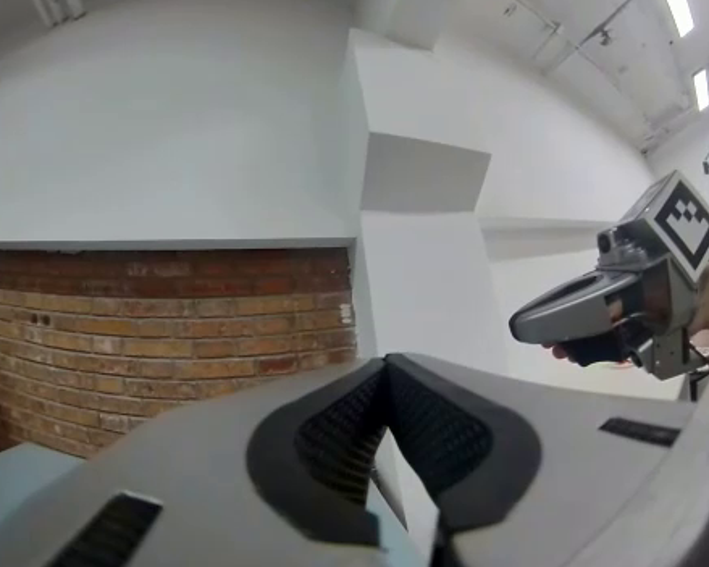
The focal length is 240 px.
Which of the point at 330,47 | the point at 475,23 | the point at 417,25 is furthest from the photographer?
the point at 475,23

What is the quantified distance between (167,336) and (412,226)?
75.6 centimetres

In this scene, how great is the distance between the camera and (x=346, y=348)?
737 mm

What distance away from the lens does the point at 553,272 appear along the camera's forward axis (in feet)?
3.312

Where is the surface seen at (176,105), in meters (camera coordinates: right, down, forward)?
(-0.595, -0.545, 0.565)

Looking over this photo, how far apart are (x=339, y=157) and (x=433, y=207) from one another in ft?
1.108

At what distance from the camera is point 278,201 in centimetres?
62.3

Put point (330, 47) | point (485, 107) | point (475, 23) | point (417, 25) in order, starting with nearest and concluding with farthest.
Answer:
point (417, 25) < point (330, 47) < point (485, 107) < point (475, 23)

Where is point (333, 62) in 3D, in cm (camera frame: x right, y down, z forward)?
(-10.6, -92.2, 76.9)

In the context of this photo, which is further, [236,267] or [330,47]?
[330,47]

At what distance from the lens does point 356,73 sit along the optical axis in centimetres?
56.4

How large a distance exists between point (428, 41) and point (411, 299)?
0.986 m

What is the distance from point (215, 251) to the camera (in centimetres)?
66.7

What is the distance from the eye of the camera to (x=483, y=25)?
104.8cm

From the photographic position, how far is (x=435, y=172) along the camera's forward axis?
0.616 meters

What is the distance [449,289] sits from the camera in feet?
2.163

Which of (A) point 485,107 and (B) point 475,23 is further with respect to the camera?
(B) point 475,23

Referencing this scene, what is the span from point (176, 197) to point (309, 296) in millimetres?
460

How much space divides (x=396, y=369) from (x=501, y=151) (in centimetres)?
117.8

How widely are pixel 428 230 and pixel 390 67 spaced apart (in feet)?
1.815

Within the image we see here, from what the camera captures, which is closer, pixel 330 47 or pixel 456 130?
pixel 456 130

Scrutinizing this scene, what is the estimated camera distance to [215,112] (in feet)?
1.979

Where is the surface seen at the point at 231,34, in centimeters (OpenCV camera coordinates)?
(-56.5, -103.8, 66.2)
